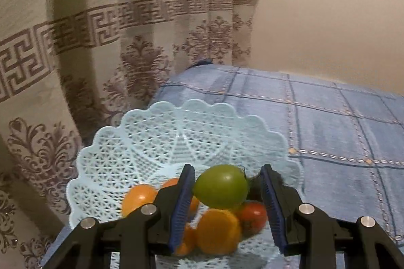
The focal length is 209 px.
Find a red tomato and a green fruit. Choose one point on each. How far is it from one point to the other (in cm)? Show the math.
Red tomato: at (254, 216), depth ≈ 15.3 cm
Green fruit: at (221, 186), depth ≈ 10.4 cm
Offset across the image ≈ 5.0 cm
Depth offset = 15.3 − 10.4 = 4.9 cm
Total distance = √(offset across the image² + depth offset²) = √(5.0² + 4.9²) = 7.0 cm
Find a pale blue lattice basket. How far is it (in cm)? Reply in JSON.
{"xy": [161, 134], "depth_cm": 25.1}
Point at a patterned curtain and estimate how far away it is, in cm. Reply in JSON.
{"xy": [59, 49], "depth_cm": 20.6}
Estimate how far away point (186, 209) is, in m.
0.095
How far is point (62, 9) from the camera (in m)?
0.181
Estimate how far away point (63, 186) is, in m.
0.169
